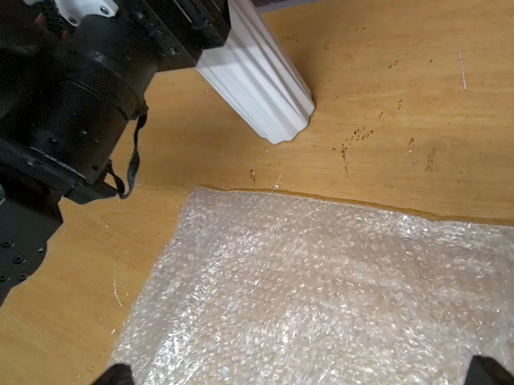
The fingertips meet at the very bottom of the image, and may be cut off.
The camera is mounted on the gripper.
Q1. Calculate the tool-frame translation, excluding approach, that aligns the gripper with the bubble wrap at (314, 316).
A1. 1.8 cm right / 15.7 cm down

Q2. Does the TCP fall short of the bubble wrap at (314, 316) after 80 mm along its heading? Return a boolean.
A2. true

